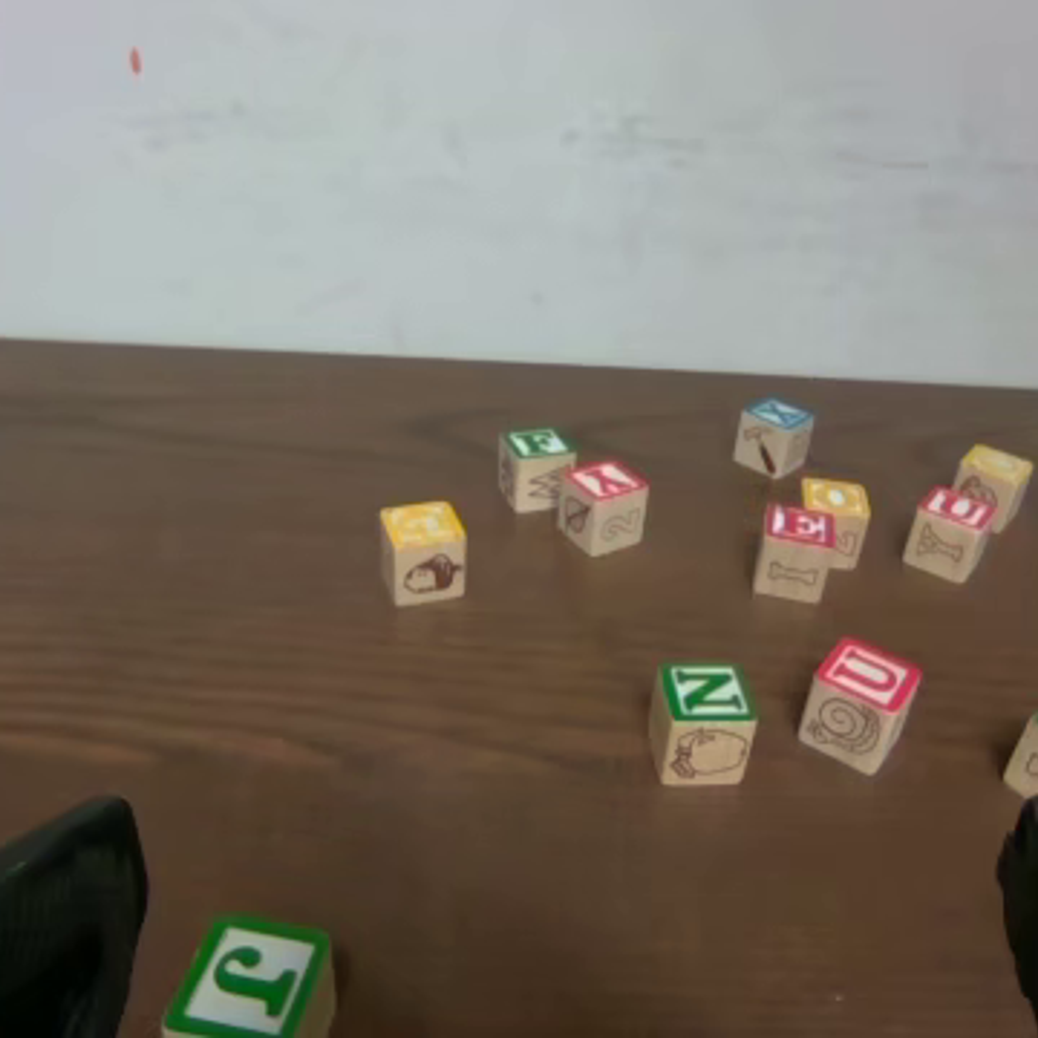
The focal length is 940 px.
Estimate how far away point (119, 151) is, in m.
0.537
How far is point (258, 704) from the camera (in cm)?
33.6
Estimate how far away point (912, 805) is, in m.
0.318
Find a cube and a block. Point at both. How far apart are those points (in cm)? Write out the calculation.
Cube: pixel (863, 687), depth: about 32.0 cm
Block: pixel (260, 976), depth: about 21.9 cm
Offset across the image: about 18.0 cm
Depth offset = 32.0 - 21.9 = 10.1 cm
Total distance = sqrt(offset across the image^2 + depth offset^2) = sqrt(18.0^2 + 10.1^2) = 20.6 cm
